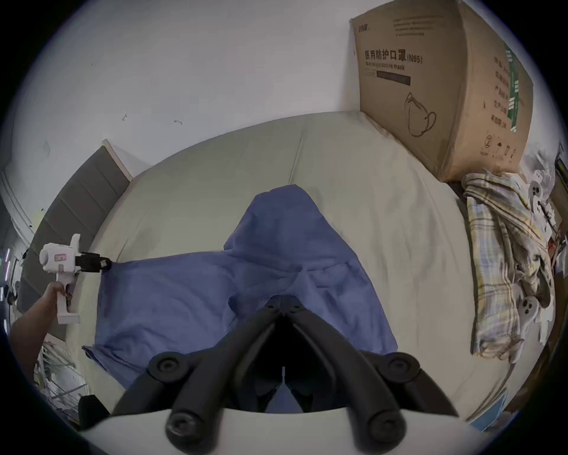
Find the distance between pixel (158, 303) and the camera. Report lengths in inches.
9.2 in
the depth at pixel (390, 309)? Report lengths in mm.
173 mm
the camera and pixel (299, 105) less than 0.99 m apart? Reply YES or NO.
YES
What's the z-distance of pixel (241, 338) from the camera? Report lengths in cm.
6.3 cm
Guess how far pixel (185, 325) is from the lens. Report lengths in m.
0.205 m
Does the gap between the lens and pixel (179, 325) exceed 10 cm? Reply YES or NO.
YES
